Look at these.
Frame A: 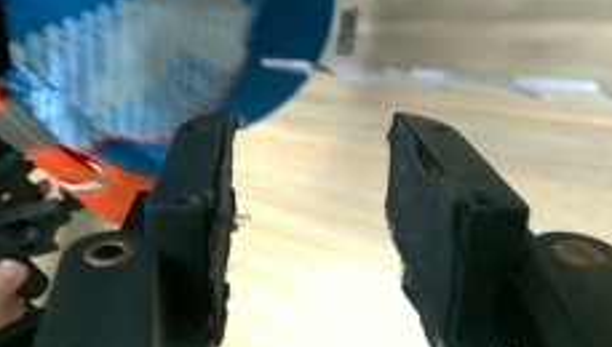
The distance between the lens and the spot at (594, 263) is 0.07 m.
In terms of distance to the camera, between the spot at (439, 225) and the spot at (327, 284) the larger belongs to the spot at (327, 284).
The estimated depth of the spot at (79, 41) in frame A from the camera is 0.13 m.
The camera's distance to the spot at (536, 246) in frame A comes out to 0.08 m.
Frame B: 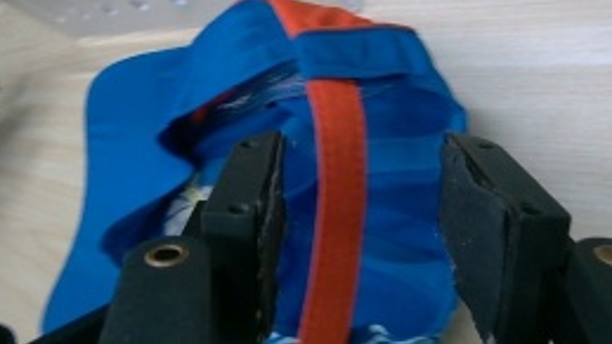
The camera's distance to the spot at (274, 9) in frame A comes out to 0.26 m.
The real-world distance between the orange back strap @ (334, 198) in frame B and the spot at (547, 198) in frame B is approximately 0.06 m.
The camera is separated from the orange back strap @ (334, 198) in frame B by 0.13 m.
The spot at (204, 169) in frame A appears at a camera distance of 0.08 m.
